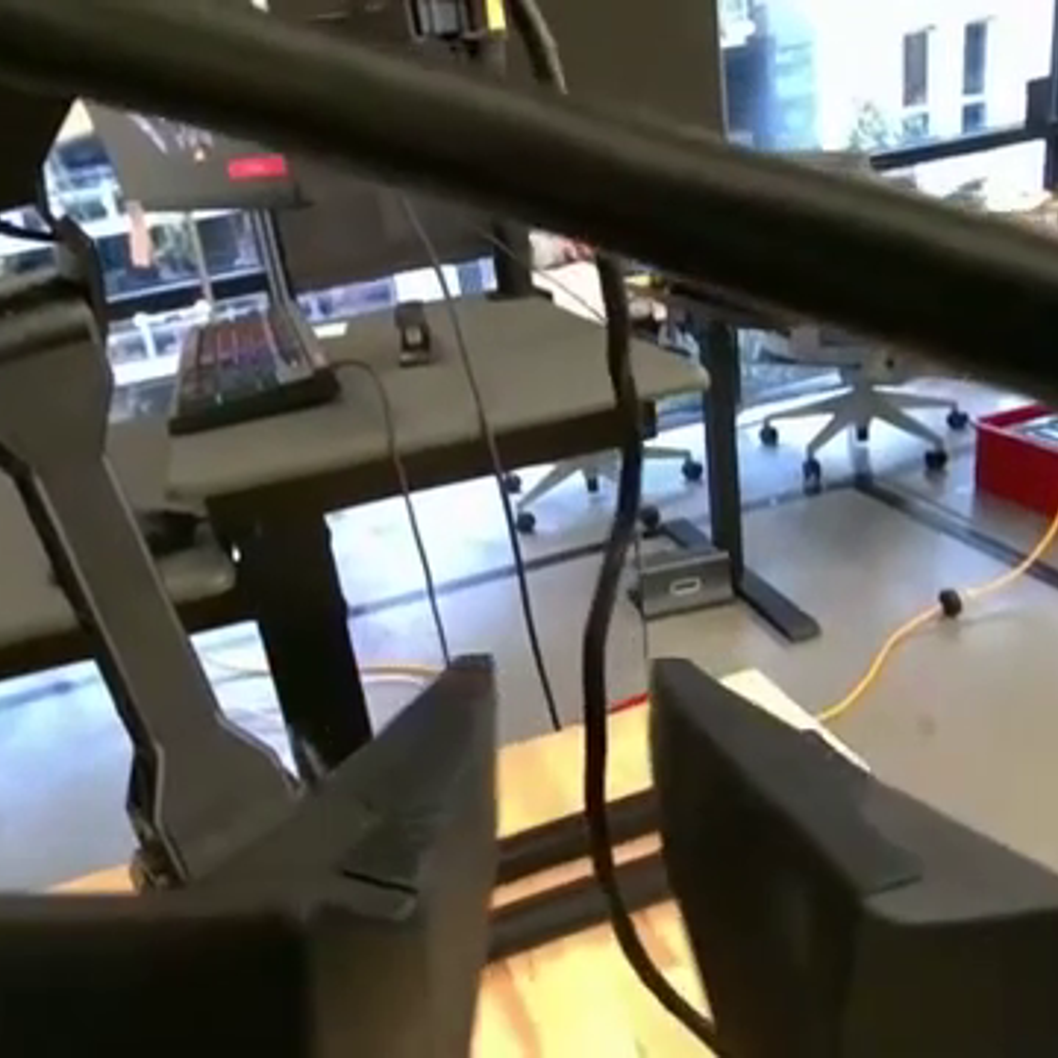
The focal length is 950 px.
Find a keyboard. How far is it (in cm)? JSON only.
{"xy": [251, 371], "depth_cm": 91.7}
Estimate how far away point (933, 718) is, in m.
1.874
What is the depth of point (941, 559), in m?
2.432
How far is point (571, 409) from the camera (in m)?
0.786
